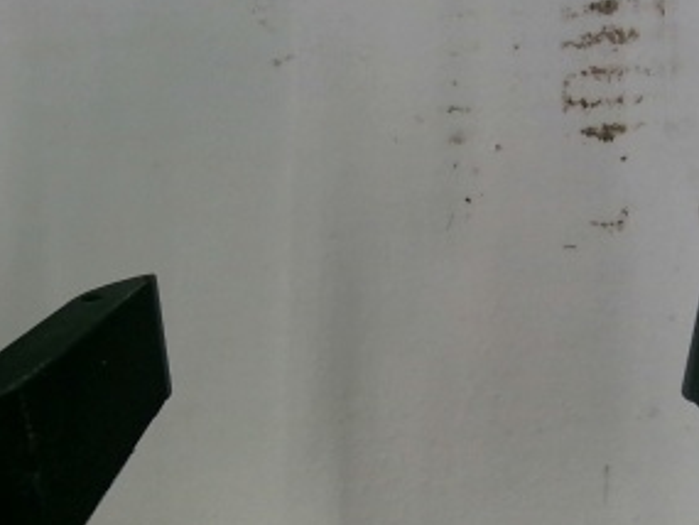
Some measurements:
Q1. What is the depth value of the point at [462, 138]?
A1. approximately 7.5 inches

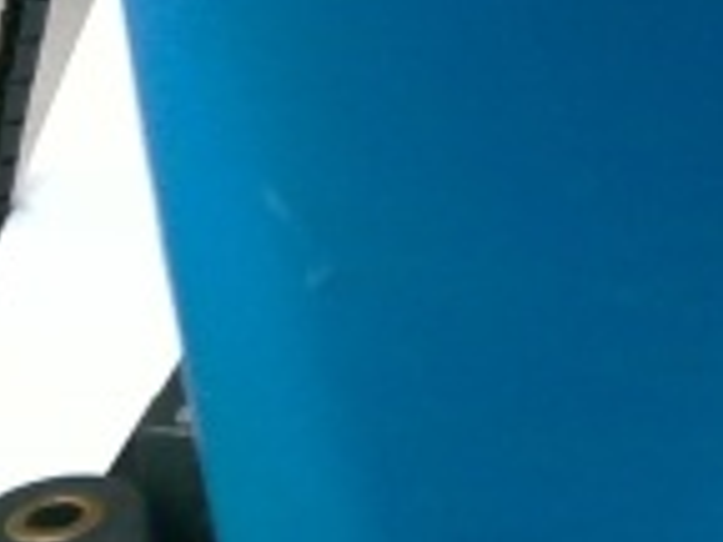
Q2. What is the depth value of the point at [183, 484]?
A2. approximately 3.5 inches

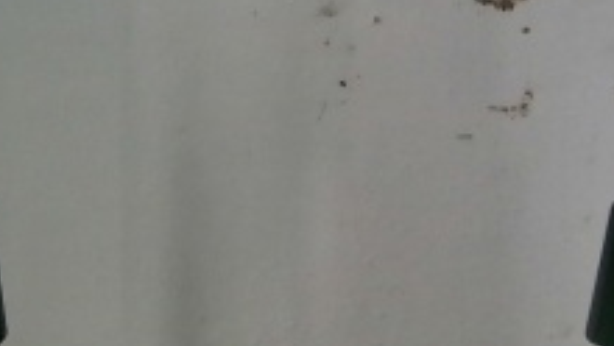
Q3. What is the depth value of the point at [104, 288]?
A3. approximately 7.0 inches

